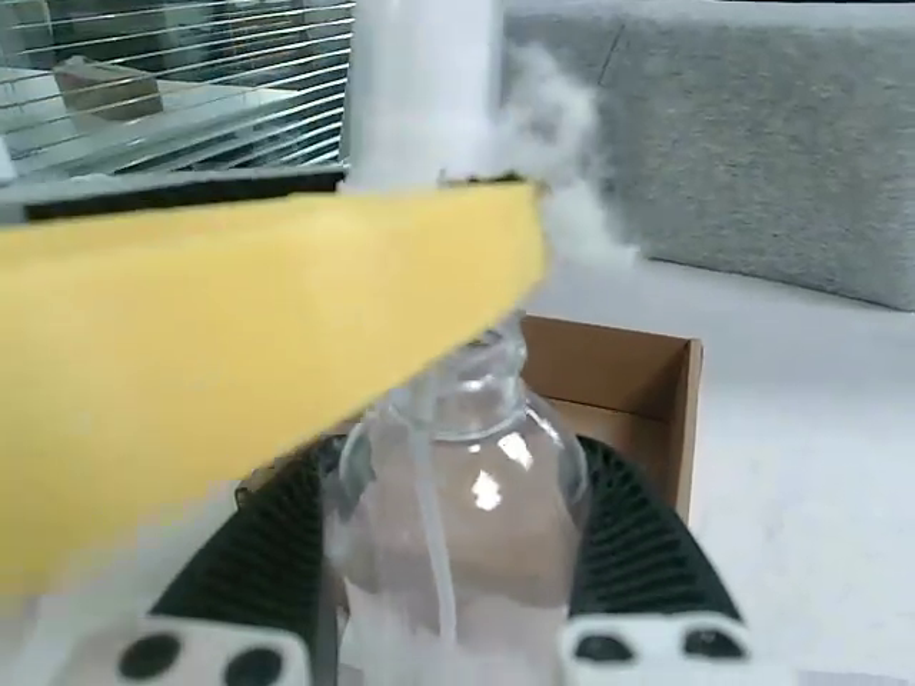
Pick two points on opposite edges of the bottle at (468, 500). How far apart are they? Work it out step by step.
True size: about 4.1 cm
Edge pixels: (339, 500), (586, 500)
Size in the image = 586 - 339 = 247 px
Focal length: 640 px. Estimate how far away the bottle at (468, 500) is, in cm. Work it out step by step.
Distance = focal length * true size / size in the image = 640 * 4.1 / 247 = 10.6 cm
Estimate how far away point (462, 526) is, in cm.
9.8
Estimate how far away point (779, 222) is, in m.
0.447
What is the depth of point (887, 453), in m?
0.338
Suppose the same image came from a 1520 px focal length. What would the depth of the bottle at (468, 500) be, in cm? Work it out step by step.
Distance = focal length * true size / size in the image = 1520 * 4.1 / 247 = 25.2 cm
